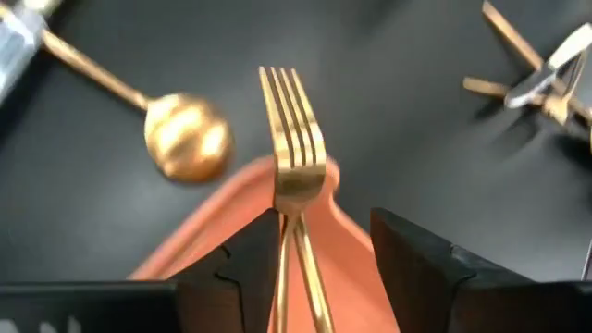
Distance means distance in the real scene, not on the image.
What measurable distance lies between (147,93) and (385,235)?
16.8 cm

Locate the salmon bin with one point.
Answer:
[220,239]

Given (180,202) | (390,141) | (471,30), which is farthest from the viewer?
(471,30)

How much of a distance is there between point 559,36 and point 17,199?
1.745ft

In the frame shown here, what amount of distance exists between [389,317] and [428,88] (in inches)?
7.56

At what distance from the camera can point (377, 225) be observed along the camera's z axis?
0.097 metres

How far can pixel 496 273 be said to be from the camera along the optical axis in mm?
61

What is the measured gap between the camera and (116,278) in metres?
0.154

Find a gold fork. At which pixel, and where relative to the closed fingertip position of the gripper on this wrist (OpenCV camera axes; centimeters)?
[295,147], offset (-1.1, -2.6, -1.2)

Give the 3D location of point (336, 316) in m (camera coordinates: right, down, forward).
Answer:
(0.023, 0.090, 0.183)

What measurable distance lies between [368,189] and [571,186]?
23.0 cm

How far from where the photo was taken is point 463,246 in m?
0.231

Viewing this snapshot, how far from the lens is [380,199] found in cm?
21.9

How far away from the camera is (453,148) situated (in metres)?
0.256

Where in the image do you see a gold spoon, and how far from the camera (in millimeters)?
(185, 139), 174 millimeters

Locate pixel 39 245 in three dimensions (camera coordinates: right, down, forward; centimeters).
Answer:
(-13.0, 3.8, 14.8)

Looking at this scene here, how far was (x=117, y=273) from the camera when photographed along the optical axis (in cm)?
15.6

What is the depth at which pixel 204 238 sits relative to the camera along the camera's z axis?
0.173 metres

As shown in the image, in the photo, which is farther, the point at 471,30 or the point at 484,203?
the point at 471,30

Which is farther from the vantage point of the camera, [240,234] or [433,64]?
[433,64]
